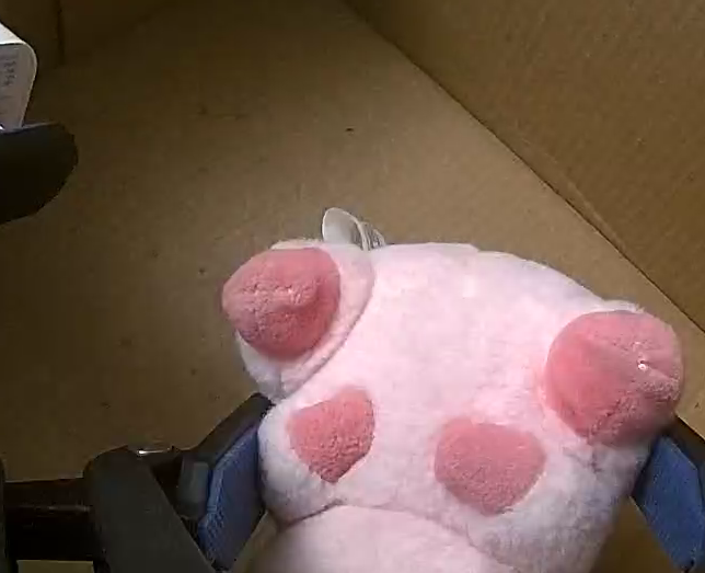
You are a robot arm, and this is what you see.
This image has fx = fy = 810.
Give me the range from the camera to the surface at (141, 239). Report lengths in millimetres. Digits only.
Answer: 226
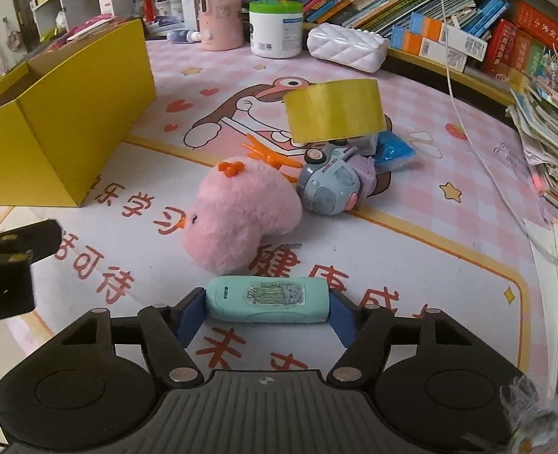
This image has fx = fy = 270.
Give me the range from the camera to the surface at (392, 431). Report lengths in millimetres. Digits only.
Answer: 39
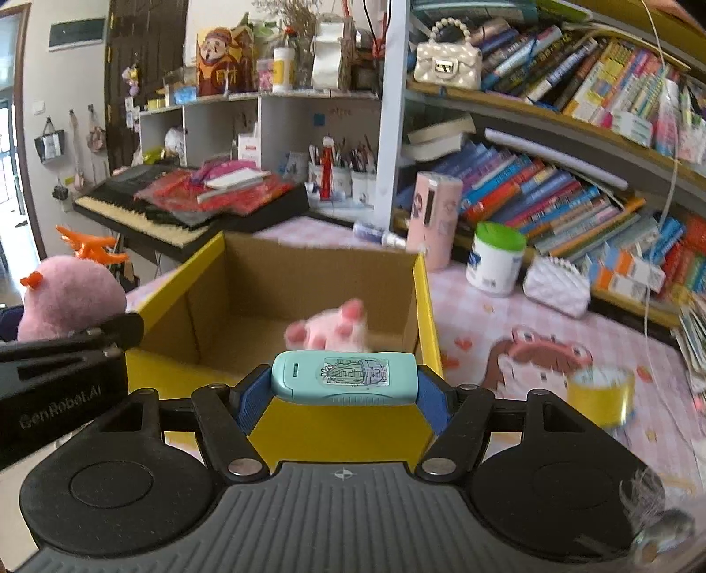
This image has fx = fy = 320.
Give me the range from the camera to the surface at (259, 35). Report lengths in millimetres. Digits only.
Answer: 764
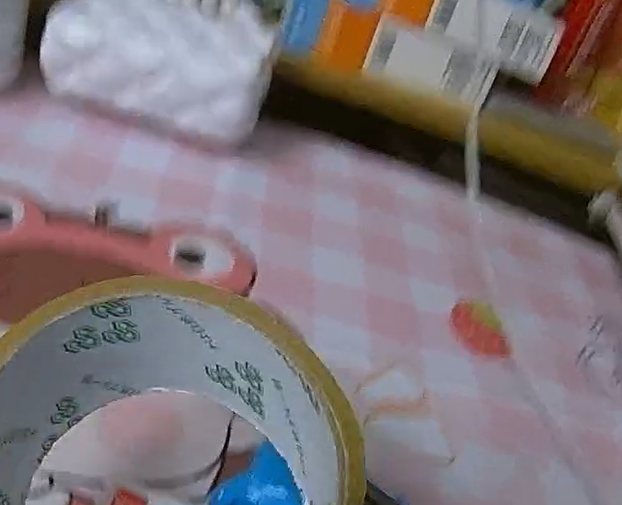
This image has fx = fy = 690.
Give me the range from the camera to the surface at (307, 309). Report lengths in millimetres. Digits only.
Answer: 295
